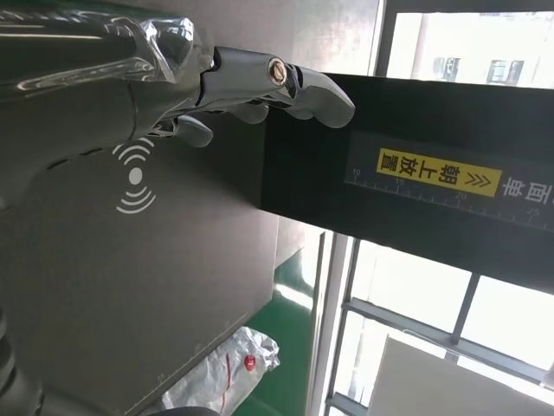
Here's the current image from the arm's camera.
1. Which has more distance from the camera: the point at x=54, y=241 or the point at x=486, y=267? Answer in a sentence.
The point at x=486, y=267 is deeper.
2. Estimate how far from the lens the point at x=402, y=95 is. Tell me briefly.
Close to 28 cm.
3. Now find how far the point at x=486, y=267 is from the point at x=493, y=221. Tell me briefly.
4 cm
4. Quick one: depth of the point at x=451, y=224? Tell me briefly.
Looks like 28 cm.
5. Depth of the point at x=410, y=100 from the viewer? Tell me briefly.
Approximately 28 cm.
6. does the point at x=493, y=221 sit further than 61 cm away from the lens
No
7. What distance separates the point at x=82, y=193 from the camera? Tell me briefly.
Close to 20 cm.
